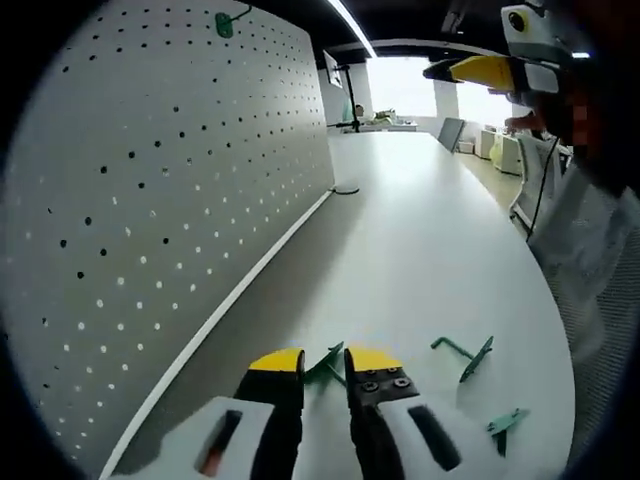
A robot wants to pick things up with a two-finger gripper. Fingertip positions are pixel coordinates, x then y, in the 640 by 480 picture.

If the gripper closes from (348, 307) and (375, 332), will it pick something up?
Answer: No

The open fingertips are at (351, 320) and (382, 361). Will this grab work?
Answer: No

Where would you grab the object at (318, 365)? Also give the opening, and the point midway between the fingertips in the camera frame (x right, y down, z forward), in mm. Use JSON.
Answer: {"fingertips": [[318, 348], [339, 372]], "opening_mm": 27, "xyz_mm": [5, 83, 143]}

